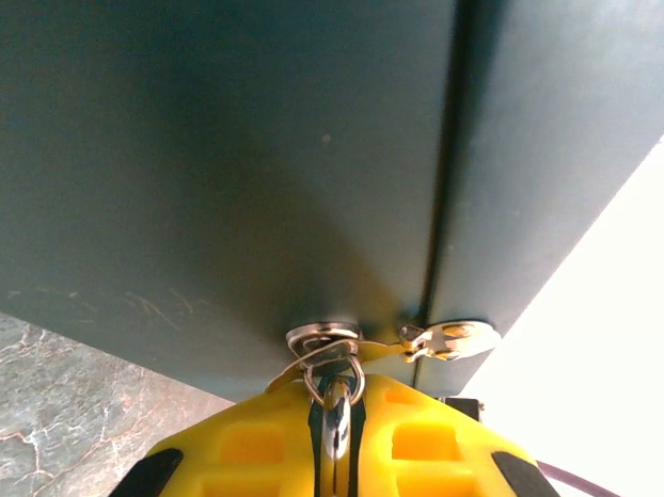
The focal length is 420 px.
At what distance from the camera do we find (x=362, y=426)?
0.071 metres

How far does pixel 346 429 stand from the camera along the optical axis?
0.066 meters

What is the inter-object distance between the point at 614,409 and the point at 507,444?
2.001ft

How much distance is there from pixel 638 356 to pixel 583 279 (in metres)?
0.118

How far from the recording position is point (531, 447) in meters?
0.547

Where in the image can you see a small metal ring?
[333,377]

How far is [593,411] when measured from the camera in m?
0.545

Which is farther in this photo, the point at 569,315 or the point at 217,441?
the point at 569,315

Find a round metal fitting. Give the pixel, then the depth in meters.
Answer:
[322, 337], 0.079 meters

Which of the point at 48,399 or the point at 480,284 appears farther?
the point at 48,399

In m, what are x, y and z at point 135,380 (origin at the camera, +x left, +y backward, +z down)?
(0.074, -0.157, 0.050)

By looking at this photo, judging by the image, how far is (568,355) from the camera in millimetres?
573

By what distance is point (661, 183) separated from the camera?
608mm

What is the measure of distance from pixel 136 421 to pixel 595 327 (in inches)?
23.83

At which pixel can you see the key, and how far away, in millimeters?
(336,407), 68 millimeters

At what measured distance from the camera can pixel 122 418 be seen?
0.155 meters

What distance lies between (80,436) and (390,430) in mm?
120

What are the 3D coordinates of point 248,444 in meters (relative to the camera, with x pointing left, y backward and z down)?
(0.014, -0.071, 0.033)

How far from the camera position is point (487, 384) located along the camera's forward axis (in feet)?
1.916

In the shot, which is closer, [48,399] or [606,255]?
[48,399]
